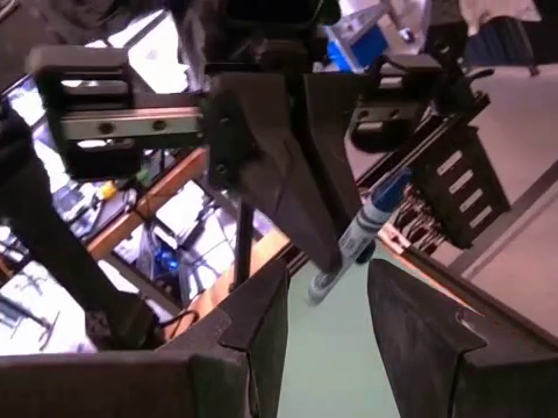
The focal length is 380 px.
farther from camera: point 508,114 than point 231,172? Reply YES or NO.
YES.
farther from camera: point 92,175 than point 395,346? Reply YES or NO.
YES.
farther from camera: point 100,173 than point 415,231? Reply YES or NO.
NO.
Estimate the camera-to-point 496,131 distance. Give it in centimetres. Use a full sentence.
Measured from the camera, point 496,131 is 198.8 cm away.
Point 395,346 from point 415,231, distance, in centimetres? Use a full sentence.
As the crow flies, point 395,346 to point 415,231 is 55.7 cm.
